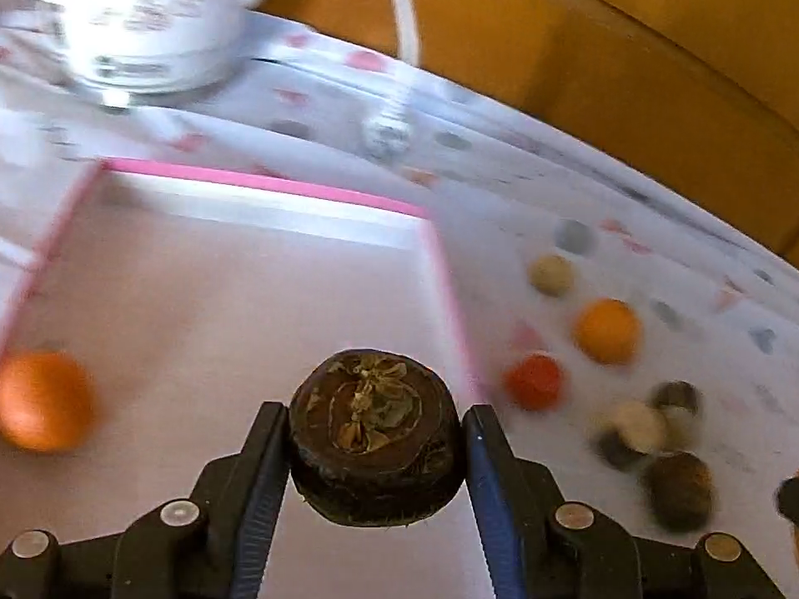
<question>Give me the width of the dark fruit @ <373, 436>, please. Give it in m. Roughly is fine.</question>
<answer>0.04 meters</answer>
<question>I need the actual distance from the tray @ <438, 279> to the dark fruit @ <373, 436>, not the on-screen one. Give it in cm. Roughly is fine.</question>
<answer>15 centimeters</answer>
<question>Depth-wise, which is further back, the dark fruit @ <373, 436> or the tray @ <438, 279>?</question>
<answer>the tray</answer>
